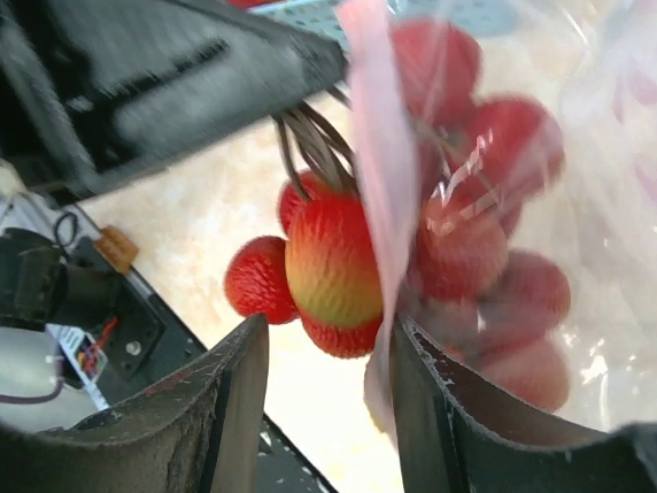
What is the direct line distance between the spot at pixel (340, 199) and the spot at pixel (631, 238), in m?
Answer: 0.232
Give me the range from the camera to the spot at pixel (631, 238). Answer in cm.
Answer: 29.8
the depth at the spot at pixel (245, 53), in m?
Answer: 0.145
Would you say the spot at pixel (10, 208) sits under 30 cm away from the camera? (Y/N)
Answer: N
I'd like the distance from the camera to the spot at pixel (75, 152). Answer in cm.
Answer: 14.1
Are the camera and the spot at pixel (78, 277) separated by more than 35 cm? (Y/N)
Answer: Y
